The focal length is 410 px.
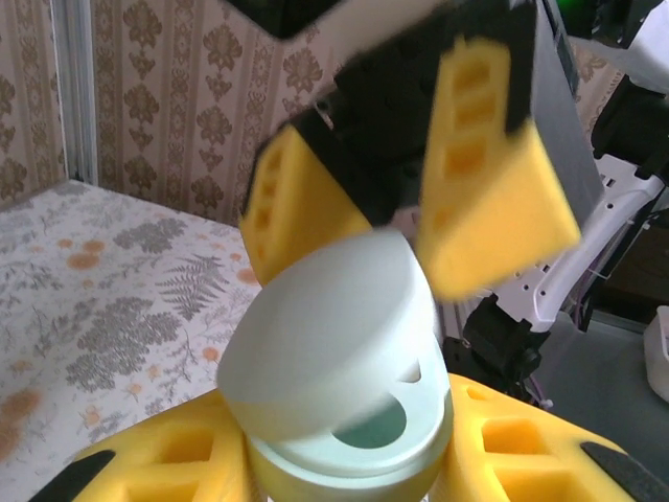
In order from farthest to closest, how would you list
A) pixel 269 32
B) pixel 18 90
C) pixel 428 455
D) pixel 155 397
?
pixel 18 90 → pixel 155 397 → pixel 269 32 → pixel 428 455

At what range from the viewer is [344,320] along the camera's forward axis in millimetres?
74

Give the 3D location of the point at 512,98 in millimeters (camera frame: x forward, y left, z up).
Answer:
(87, -38, 33)

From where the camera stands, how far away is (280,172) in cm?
15.1

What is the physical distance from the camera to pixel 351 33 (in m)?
0.147

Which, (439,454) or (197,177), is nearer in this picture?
(439,454)

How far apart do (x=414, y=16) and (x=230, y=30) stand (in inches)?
25.02

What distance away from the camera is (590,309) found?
770 mm

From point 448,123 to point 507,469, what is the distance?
0.244 ft

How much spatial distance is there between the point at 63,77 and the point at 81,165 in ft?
0.539

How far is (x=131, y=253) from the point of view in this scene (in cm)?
62.6

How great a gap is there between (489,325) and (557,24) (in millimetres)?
402

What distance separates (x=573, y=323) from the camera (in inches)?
30.57

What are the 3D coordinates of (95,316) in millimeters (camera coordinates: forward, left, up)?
(504, 302, -81)

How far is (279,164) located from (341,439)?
112mm

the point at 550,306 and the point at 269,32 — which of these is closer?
the point at 269,32

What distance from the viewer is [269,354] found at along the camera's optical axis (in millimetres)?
70

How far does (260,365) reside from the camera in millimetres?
68

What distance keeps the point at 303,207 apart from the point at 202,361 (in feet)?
1.307

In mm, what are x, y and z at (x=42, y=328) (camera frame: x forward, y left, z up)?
(467, 343, -90)

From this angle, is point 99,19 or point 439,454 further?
point 99,19

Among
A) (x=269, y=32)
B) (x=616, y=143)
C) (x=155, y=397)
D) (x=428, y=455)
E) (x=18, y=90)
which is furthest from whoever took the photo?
(x=18, y=90)

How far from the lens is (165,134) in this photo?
77.0 cm
